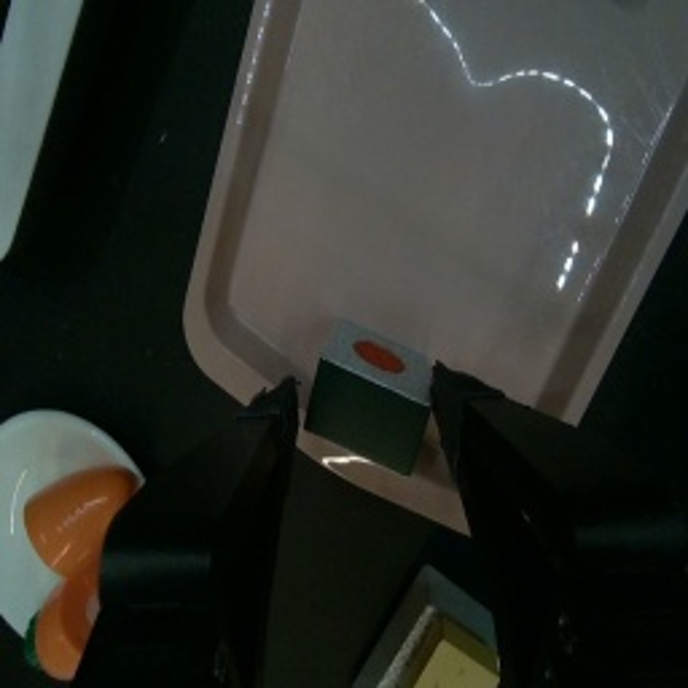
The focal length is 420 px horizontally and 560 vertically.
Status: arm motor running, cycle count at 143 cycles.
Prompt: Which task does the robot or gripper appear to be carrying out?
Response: Picking up or placing a small block

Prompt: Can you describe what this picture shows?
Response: A dark two-fingered gripper holds a small green block with a pale top and an orange-red oval at the edge of a pinkish tray, with a white and orange object off to the left.

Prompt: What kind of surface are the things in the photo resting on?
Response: They are on a dark, nearly black surface.

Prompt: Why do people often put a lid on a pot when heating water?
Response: A lid traps heat, so the water boils faster.

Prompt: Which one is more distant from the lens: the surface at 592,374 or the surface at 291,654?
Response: the surface at 291,654

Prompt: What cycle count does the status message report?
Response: The reported cycle count is 143 cycles.

